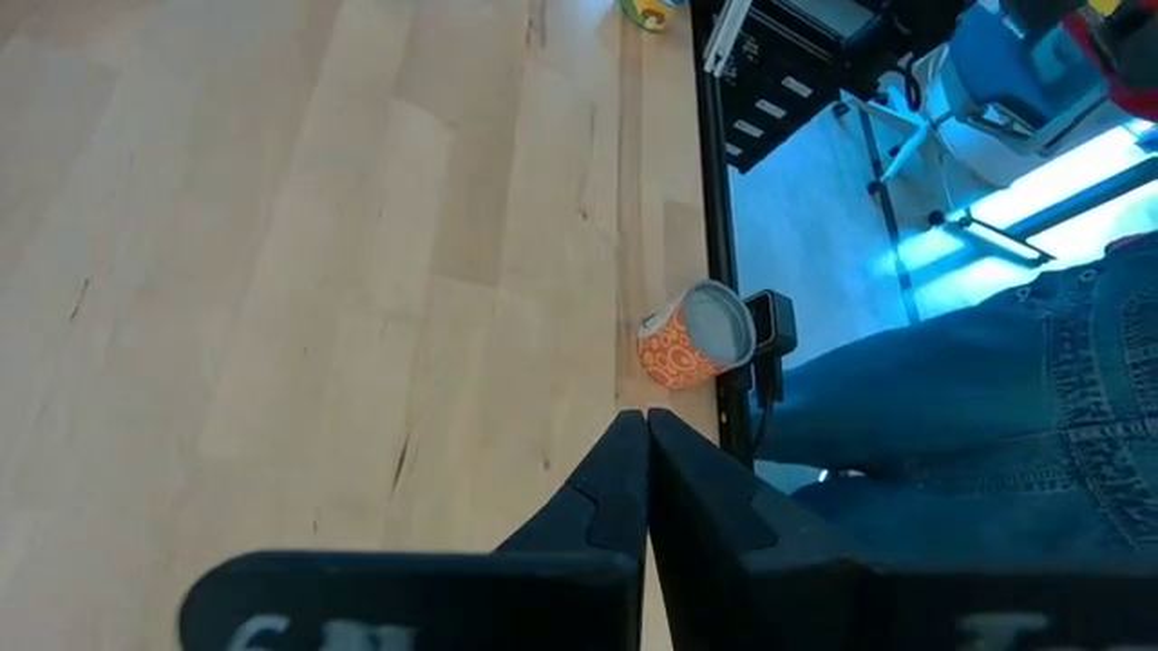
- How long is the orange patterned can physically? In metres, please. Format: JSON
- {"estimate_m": 0.084}
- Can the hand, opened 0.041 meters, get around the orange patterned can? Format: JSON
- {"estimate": false}
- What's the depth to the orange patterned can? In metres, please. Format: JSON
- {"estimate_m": 0.400}
